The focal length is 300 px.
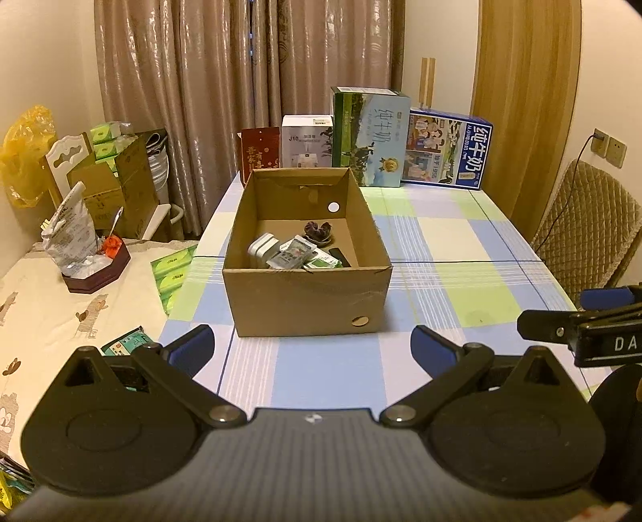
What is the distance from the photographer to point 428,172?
85.1 cm

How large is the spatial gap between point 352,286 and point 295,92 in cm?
147.2

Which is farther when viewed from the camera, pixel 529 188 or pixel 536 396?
pixel 529 188

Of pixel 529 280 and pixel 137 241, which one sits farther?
pixel 137 241

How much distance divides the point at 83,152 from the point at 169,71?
65.2 centimetres

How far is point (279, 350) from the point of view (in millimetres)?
417

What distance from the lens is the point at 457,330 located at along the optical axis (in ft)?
1.453

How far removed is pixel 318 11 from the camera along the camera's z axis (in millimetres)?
1211

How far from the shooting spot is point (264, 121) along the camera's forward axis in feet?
5.116

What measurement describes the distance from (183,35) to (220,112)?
1.801ft

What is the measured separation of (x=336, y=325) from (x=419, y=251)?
0.291 meters

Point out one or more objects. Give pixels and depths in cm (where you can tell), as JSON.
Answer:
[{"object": "padded chair", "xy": [586, 225]}, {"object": "green milk box", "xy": [369, 137], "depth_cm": 75.2}, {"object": "green-and-white pack", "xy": [321, 261]}, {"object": "white block", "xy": [262, 248], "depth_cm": 50.9}, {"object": "checked tablecloth", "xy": [441, 249], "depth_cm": 62.1}, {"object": "open cardboard box", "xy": [307, 299], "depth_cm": 38.8}]

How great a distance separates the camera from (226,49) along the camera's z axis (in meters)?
1.309

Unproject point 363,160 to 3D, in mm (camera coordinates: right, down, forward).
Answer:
(138, -261, 797)

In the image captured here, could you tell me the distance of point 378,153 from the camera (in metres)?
0.785

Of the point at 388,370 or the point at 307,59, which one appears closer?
the point at 388,370

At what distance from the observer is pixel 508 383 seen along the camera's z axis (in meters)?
0.062

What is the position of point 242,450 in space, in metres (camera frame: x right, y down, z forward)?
(-0.014, 0.038, 0.048)
